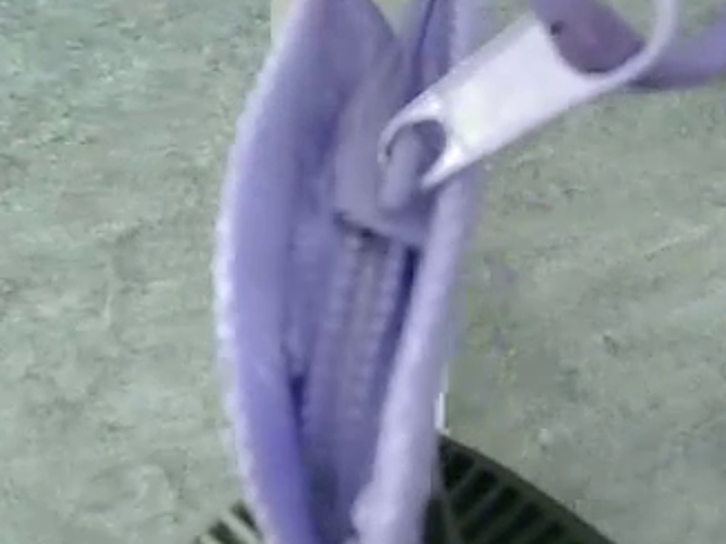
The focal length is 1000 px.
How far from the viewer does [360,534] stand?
9.8 centimetres

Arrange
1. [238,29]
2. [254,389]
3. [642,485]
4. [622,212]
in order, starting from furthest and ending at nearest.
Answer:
[238,29] > [622,212] > [642,485] > [254,389]

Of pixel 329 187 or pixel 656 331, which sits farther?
pixel 656 331

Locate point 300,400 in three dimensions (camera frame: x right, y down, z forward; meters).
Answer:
(-0.006, 0.013, 0.099)

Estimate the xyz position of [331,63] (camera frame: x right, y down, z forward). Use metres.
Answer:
(-0.003, -0.022, 0.105)

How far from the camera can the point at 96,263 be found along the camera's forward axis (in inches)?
12.01

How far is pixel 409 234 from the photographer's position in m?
0.100

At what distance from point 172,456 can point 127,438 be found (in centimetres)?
1.4

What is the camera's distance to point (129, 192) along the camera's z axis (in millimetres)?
313

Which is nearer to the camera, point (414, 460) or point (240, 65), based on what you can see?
point (414, 460)

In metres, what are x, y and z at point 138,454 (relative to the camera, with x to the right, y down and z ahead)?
(-0.062, 0.051, 0.285)

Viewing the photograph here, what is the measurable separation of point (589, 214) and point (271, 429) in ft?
0.749

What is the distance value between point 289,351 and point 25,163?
0.793ft

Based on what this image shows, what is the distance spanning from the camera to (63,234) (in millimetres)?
309

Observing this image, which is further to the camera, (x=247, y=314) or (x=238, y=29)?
(x=238, y=29)

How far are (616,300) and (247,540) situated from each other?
0.213m

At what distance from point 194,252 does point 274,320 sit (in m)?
0.212

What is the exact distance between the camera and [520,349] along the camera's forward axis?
29.2cm

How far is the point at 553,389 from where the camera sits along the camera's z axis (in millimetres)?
288

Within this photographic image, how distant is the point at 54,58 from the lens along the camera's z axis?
1.084 ft

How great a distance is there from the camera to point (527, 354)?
0.958ft

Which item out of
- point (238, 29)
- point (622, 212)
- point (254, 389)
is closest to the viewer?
point (254, 389)

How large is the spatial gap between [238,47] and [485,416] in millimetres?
144
